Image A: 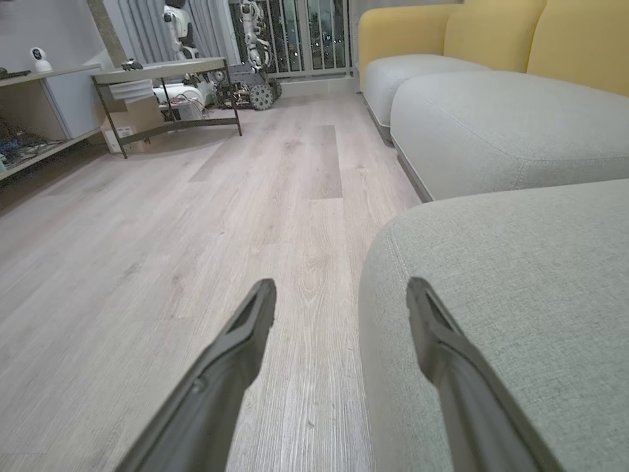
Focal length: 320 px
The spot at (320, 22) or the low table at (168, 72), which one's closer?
The low table at (168, 72).
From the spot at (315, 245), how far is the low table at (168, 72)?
About 61.2 inches.
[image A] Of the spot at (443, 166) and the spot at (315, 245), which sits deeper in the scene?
The spot at (315, 245).
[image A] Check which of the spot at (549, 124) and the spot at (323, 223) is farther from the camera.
The spot at (323, 223).
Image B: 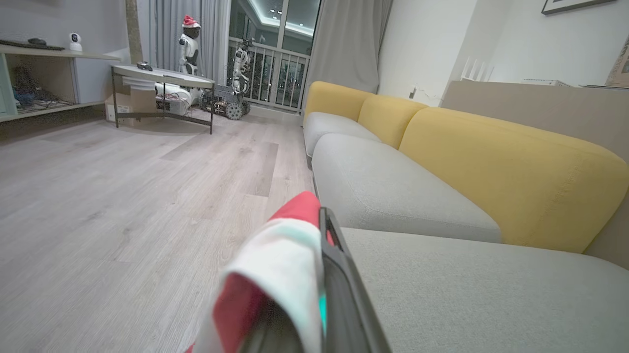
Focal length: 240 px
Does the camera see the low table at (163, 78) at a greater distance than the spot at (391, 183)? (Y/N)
Y.
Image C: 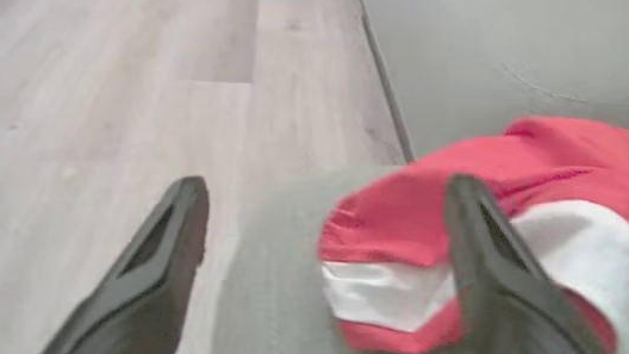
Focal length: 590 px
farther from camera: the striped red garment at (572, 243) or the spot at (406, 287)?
The spot at (406, 287).
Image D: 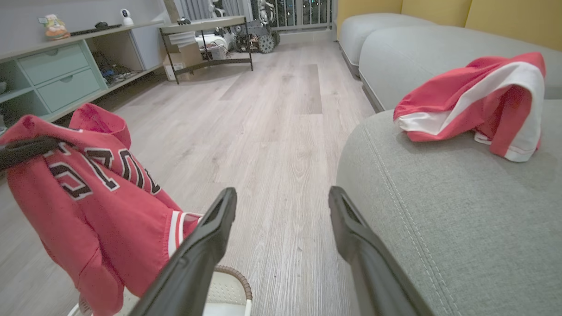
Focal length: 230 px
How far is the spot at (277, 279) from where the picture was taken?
About 22.8 inches.
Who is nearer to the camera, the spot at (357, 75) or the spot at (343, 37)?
The spot at (357, 75).
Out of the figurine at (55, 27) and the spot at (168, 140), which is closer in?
The spot at (168, 140).
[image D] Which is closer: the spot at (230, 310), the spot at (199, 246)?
The spot at (199, 246).
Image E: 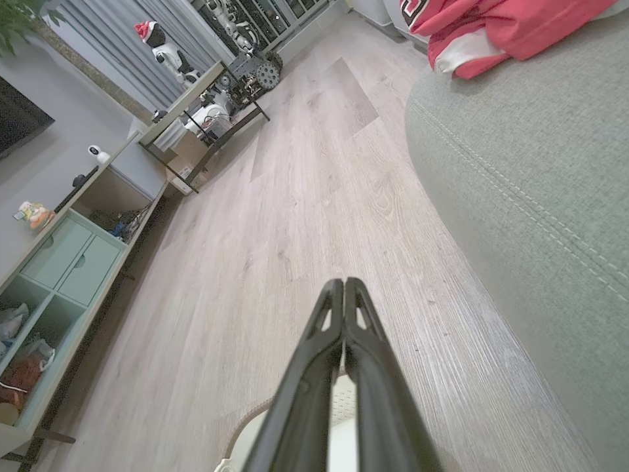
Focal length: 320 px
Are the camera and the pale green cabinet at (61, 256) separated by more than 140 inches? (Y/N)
N.
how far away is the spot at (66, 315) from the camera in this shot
About 61.0 inches.
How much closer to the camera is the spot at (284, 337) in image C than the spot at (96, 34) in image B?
71.4 inches.
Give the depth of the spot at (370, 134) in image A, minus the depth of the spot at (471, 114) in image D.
67.3 inches.
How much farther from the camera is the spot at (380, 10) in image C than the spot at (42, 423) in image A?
23.0 inches.
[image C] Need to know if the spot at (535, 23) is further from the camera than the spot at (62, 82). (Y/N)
N.
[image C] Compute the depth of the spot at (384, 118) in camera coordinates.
About 48.4 inches.
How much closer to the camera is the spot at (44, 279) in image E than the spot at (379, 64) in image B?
80.1 inches.
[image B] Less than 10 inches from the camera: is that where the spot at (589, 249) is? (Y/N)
N.
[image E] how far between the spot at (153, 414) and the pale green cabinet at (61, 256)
About 38.2 inches.
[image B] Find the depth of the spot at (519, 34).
About 66.2 inches.
